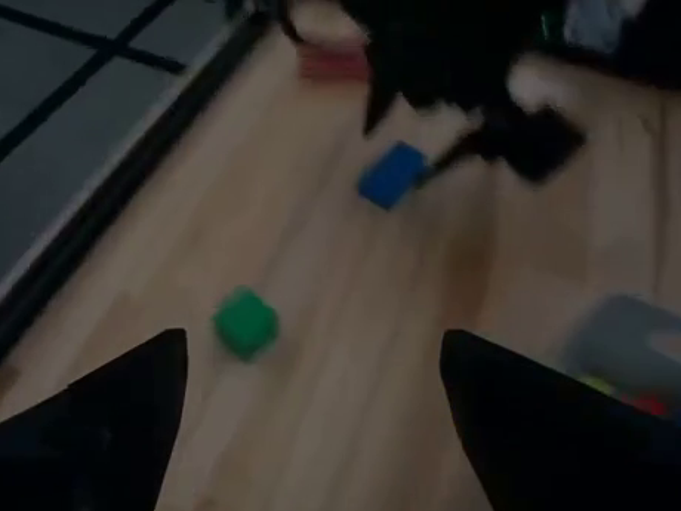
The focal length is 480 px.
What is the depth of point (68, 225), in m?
0.347
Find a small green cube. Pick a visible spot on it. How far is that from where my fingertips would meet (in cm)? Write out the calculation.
Where the fingertips would meet: pixel (320, 355), depth ≈ 11.0 cm
Small green cube: pixel (245, 319), depth ≈ 29.7 cm
Ahead = object depth - fingertip depth = 29.7 - 11.0 = 18.7 cm
Right of the fingertips ≈ -2.9 cm
Down from the fingertips ≈ 1.1 cm
Straight-line distance = √(ahead² + right² + down²) = √(18.7² + (-2.9)² + 1.1²) = 19.0 cm
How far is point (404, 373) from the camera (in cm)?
31.0
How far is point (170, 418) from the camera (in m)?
0.092
